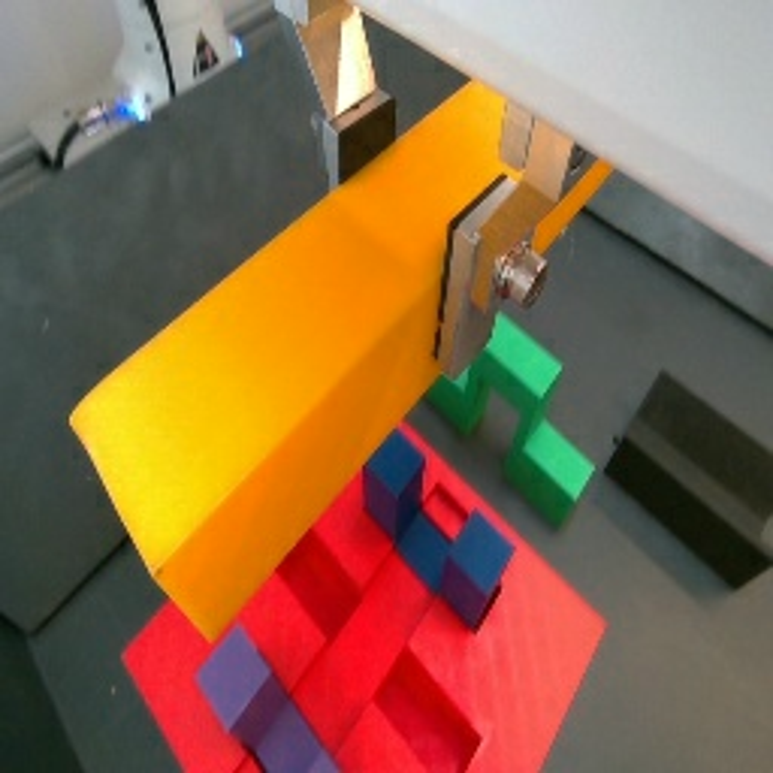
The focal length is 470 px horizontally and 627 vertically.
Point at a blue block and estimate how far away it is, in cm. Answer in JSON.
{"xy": [394, 478], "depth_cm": 30.6}
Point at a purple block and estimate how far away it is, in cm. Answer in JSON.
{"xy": [237, 683], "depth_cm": 25.2}
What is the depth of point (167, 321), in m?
0.407
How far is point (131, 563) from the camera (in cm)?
39.3
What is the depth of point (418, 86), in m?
0.554
